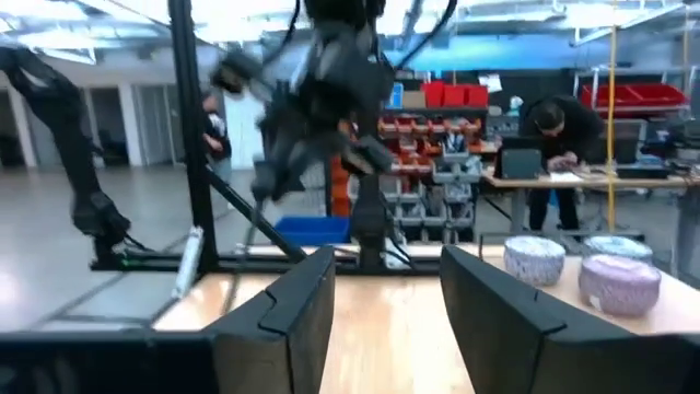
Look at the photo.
what is distance of the spot at (343, 134) to the camera
No need to be exact.

around 0.3 meters

what's the real distance the spot at (343, 134) to the spot at (67, 265)
No need to be exact.

around 3.6 meters

What's the camera depth reading for the spot at (165, 68)? No need to be exact.

around 5.0 meters

From the camera's point of view, which is nearer: the spot at (67, 265) or the spot at (91, 90)?

the spot at (67, 265)

I'd like the distance from the camera to the spot at (121, 32). No need to be exact.

around 4.7 meters

Depth of the spot at (330, 82) from the viewer? No need to be exact.

around 0.3 meters

Estimate the distance between the camera and the spot at (279, 120). No need to be exact.

around 0.3 meters

Roughly how far is the spot at (330, 82) from the spot at (165, 68) in the actual scene? No need to be exact.

around 5.7 meters

